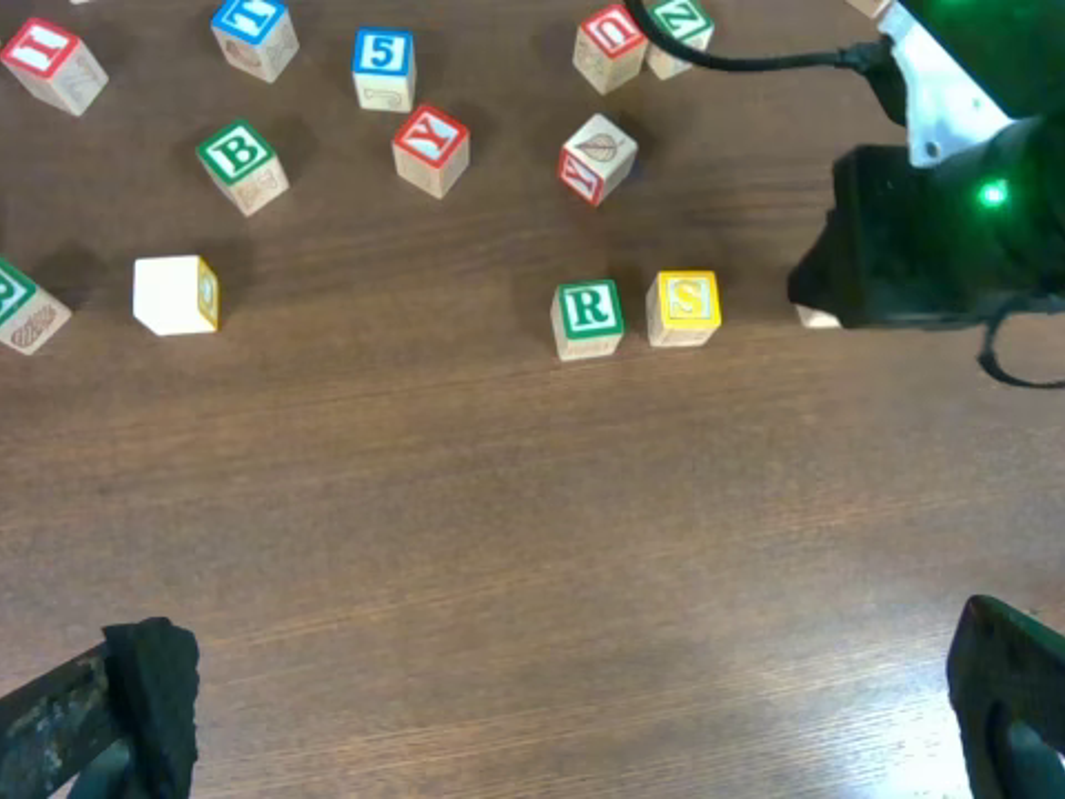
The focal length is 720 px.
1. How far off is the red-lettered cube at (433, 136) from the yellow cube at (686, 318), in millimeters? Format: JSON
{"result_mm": 163}
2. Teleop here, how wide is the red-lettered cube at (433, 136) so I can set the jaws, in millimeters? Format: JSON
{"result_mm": 38}
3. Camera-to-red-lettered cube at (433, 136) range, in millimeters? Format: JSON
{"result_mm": 377}
